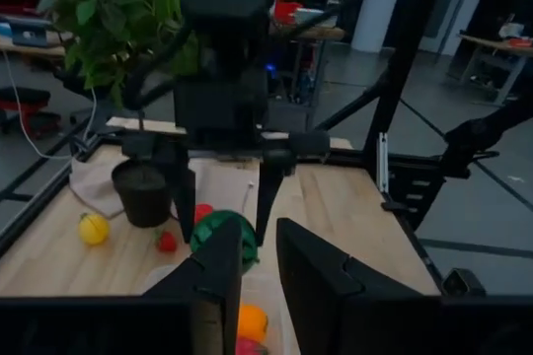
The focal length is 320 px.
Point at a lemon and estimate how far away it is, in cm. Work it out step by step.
Location: (93, 225)
Endpoints: (94, 214), (94, 245)
Size in the image = 245 - 214 = 31 px
Actual size ~ 5.2 cm
Distance = focal length * actual size / size in the image = 320 * 5.2 / 31 = 53.7 cm
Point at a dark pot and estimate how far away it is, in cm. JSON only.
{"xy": [139, 180], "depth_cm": 58.2}
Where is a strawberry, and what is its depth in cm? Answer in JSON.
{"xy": [167, 243], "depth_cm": 55.0}
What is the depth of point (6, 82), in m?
2.76
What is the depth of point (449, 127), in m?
3.49
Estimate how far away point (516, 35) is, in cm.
437.3
